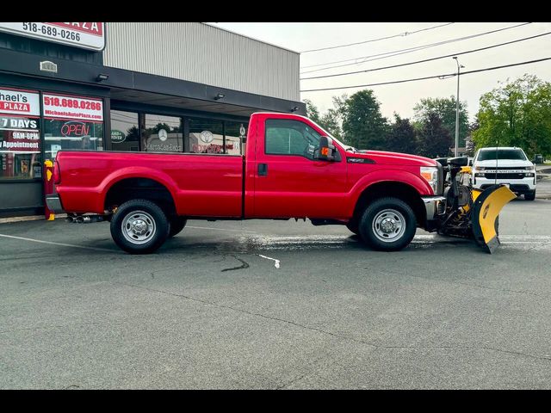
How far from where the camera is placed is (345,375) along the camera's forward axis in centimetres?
352

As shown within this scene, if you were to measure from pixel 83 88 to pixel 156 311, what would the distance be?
1062 cm

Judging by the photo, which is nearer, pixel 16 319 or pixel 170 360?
pixel 170 360

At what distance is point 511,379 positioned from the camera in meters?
3.45

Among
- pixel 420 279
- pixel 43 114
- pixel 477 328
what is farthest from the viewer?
pixel 43 114

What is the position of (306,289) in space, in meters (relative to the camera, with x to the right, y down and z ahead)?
(0.36, 0.94, 5.89)

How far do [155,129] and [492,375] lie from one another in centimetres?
1655

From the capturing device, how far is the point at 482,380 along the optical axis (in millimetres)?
3426

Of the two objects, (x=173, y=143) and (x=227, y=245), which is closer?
(x=227, y=245)

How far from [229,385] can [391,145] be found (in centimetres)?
7384

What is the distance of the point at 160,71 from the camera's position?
16266 mm

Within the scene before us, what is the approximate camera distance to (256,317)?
4.81 meters

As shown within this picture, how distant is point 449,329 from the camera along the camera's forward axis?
4.49 m

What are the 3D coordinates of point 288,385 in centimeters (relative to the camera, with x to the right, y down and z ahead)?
(9, 116, 336)

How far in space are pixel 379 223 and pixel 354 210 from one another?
45 cm

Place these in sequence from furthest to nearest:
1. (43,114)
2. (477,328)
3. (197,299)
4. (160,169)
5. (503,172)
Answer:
(503,172) → (43,114) → (160,169) → (197,299) → (477,328)

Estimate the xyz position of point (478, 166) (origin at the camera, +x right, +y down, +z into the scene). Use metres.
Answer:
(7.20, -1.42, 18.47)

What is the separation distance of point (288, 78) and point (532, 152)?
24789mm

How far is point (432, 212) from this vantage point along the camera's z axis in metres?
8.24

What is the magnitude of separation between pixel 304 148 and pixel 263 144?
0.66 meters

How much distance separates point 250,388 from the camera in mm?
3320

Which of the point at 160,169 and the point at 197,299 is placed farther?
the point at 160,169

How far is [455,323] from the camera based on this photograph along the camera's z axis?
463 cm
